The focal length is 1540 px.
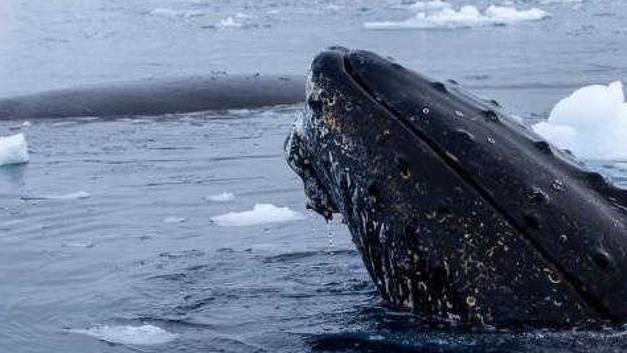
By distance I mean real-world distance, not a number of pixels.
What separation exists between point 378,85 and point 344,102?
0.45ft

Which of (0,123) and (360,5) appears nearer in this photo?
(0,123)

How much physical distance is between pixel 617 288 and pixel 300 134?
1377 millimetres

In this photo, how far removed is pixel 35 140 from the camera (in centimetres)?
1202

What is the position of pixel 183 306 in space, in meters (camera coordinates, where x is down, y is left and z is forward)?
(0.55, 0.55, 6.56)

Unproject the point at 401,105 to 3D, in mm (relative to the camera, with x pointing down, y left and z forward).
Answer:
(-251, -309, 5394)

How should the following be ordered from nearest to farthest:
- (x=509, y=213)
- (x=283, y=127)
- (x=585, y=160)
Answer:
(x=509, y=213) → (x=585, y=160) → (x=283, y=127)

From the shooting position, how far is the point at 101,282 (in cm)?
705

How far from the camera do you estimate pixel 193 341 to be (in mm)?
5962

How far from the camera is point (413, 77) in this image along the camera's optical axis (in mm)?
5526

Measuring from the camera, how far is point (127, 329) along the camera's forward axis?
6112mm

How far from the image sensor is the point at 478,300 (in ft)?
16.8

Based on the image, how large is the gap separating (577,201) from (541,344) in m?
0.50

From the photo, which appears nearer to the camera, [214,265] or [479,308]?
[479,308]

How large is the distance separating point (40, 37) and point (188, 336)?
15046 millimetres

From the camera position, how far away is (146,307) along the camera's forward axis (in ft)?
21.5

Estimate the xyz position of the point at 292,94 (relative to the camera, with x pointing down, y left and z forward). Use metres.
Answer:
(-0.74, 0.18, 13.90)

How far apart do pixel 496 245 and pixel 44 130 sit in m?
7.97

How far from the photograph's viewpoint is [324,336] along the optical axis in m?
5.91

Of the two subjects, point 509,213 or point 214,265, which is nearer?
point 509,213

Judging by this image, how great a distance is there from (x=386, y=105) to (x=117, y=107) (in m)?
8.28

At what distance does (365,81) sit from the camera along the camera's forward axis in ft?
18.0

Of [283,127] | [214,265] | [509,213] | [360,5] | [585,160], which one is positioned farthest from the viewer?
[360,5]
